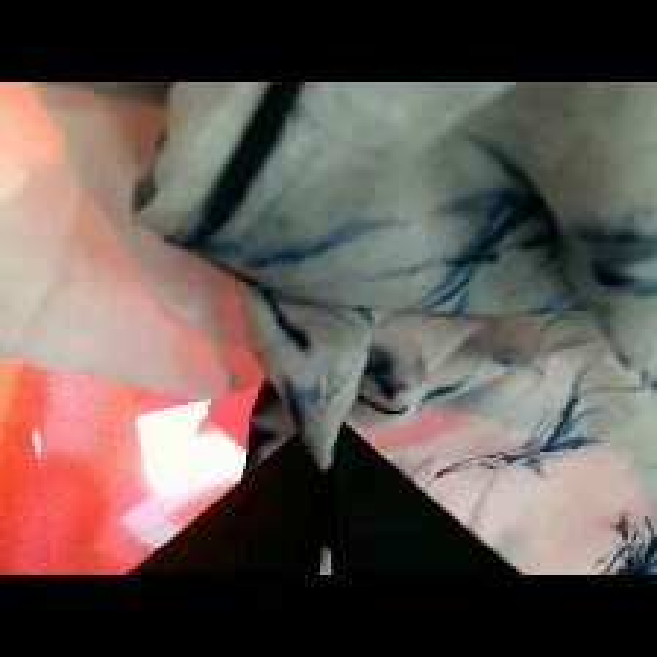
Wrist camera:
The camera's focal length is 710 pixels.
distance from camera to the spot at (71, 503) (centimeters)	15.9
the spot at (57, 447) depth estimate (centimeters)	15.2
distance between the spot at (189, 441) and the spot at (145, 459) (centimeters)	1.1
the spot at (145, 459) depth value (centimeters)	16.1
